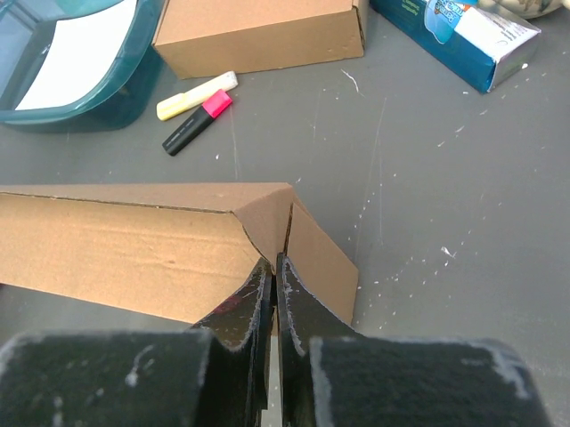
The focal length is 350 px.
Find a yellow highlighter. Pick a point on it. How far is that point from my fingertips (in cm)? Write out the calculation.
Where the fingertips would meet: pixel (276, 263), depth ≈ 14.9 cm
Yellow highlighter: pixel (181, 102), depth ≈ 45.6 cm
Ahead = object depth − fingertip depth = 45.6 − 14.9 = 30.7 cm
Right of the fingertips ≈ -13.2 cm
Down from the fingertips ≈ -17.0 cm
Straight-line distance = √(ahead² + right² + down²) = √(30.7² + (-13.2)² + (-17.0)²) = 37.5 cm
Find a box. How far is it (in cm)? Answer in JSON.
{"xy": [205, 37], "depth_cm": 41.4}
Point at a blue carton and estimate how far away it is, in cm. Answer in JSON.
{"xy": [484, 44], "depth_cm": 31.0}
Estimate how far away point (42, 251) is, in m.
0.203
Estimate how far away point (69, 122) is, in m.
0.493
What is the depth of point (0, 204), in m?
0.225
